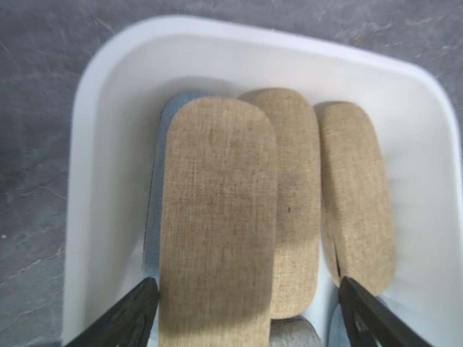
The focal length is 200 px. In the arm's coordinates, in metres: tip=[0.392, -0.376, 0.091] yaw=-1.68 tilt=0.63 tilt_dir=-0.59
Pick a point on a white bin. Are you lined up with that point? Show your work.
White bin: at (111, 84)
Where the gripper would land, going straight down: (246, 279)
Gap right in the image: about -0.063 m
Gap up in the image: about 0.087 m
Image right, in the arm's axes = (cos(yaw), sin(yaw)) = (cos(-1.68), sin(-1.68)) = (-0.109, -0.994)
Image up, in the arm's axes = (-sin(yaw), cos(yaw)) = (0.994, -0.109)
Move = gap right * image right + gap up * image up = -0.063 * (-0.109, -0.994) + 0.087 * (0.994, -0.109) = (0.093, 0.053) m
New position = tip + move = (0.392, -0.376) + (0.093, 0.053) = (0.485, -0.323) m
Distance to move = sqrt(0.093^2 + 0.053^2) = 0.107 m
Lined up (within 0.02 m)? 0.107 >= 0.02, so no
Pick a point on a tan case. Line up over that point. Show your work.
Tan case: at (219, 208)
Where the gripper would land, going straight down: (246, 279)
Gap right in the image: about -0.014 m
Gap up in the image: about 0.034 m
Image right, in the arm's axes = (cos(yaw), sin(yaw)) = (cos(-1.68), sin(-1.68)) = (-0.109, -0.994)
Image up, in the arm's axes = (-sin(yaw), cos(yaw)) = (0.994, -0.109)
Move = gap right * image right + gap up * image up = -0.014 * (-0.109, -0.994) + 0.034 * (0.994, -0.109) = (0.035, 0.010) m
New position = tip + move = (0.392, -0.376) + (0.035, 0.010) = (0.427, -0.366) m
Distance to move = sqrt(0.035^2 + 0.010^2) = 0.036 m
Already lined up (within 0.02 m)? 0.036 >= 0.02, so no
